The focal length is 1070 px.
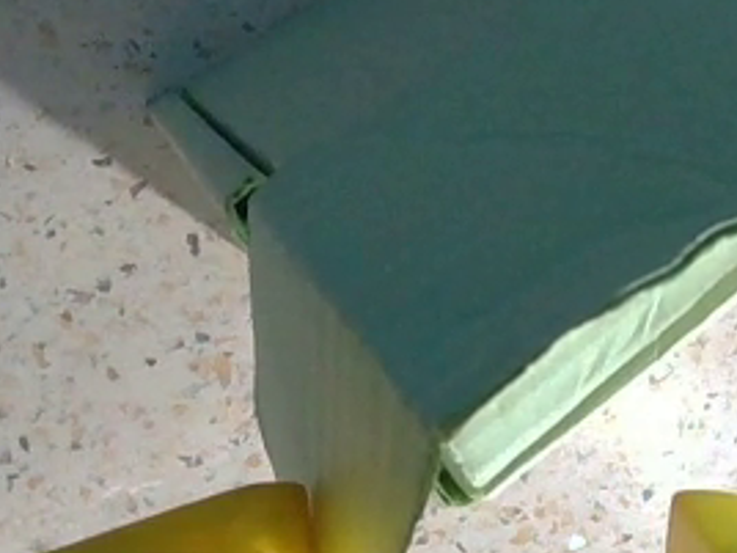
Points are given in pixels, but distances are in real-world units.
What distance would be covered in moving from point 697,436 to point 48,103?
154mm

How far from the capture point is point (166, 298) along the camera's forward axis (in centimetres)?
20.2

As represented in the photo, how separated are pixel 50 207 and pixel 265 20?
0.164 ft

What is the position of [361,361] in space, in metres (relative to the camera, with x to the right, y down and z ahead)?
(0.000, 0.006, 0.075)

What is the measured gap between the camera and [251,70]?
0.18 m

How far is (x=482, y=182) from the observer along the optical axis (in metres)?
0.08

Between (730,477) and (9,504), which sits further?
(730,477)

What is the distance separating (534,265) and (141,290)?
0.448 feet

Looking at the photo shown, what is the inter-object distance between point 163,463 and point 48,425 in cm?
2.2

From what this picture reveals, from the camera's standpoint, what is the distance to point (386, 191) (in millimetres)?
83

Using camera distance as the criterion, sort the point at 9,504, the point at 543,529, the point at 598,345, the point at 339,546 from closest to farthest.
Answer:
the point at 598,345, the point at 339,546, the point at 9,504, the point at 543,529

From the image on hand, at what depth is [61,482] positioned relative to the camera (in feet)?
0.68

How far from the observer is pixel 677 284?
7.3cm

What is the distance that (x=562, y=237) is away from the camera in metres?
0.08

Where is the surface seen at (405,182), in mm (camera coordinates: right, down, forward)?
(3, -7, 84)

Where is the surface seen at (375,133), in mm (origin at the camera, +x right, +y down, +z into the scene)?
(1, -12, 88)

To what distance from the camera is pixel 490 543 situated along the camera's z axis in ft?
0.77

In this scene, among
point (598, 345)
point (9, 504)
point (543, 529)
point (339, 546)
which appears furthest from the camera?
point (543, 529)

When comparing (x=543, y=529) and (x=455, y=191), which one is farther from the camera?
(x=543, y=529)

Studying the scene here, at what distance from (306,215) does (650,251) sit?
0.03 metres

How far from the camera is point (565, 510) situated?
236mm
